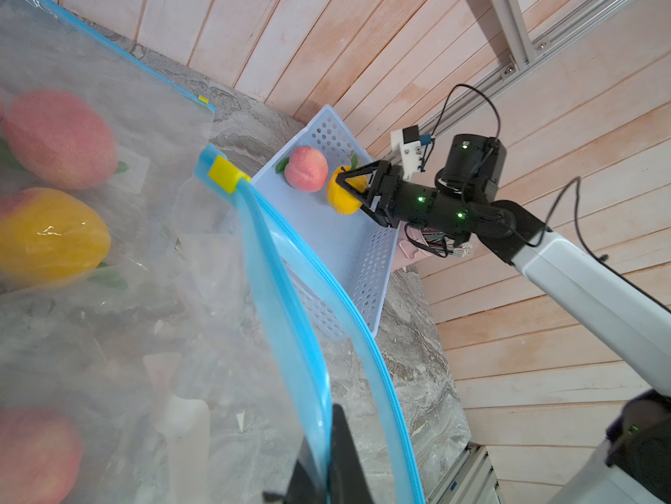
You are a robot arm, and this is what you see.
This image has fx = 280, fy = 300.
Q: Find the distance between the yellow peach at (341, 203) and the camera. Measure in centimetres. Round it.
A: The yellow peach at (341, 203) appears at a camera distance of 46 centimetres.
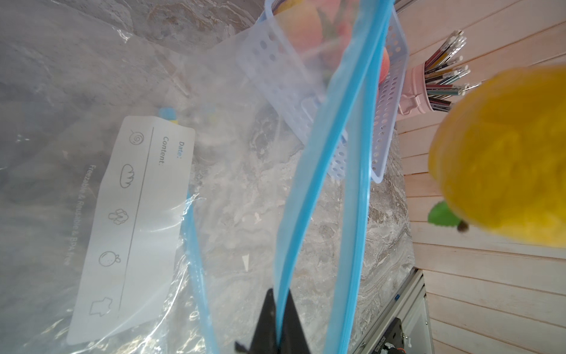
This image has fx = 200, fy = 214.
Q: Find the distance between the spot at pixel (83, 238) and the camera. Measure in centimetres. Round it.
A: The spot at pixel (83, 238) appears at a camera distance of 15 centimetres.
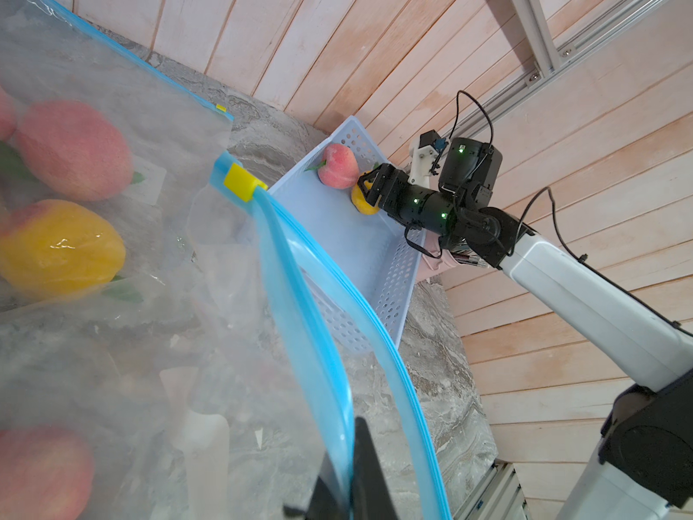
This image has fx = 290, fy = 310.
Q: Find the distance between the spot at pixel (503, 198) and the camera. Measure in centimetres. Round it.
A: The spot at pixel (503, 198) appears at a camera distance of 66 centimetres.
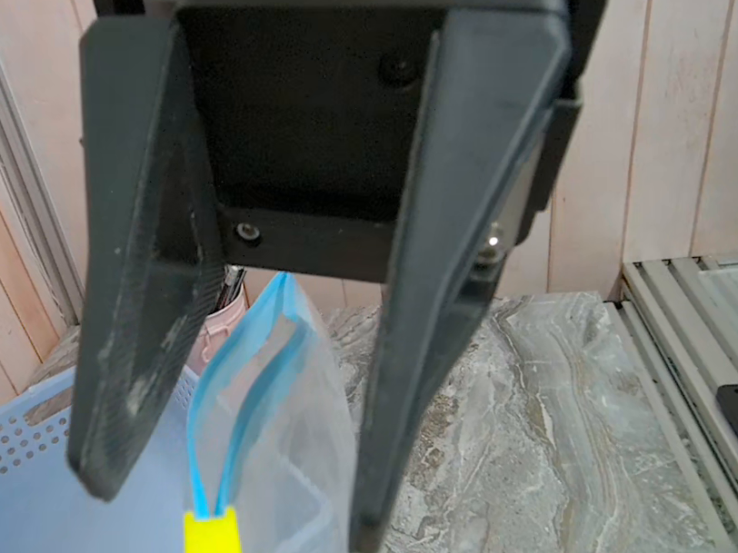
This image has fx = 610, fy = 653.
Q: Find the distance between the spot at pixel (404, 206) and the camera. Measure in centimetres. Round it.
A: The spot at pixel (404, 206) appears at a camera distance of 10 centimetres.
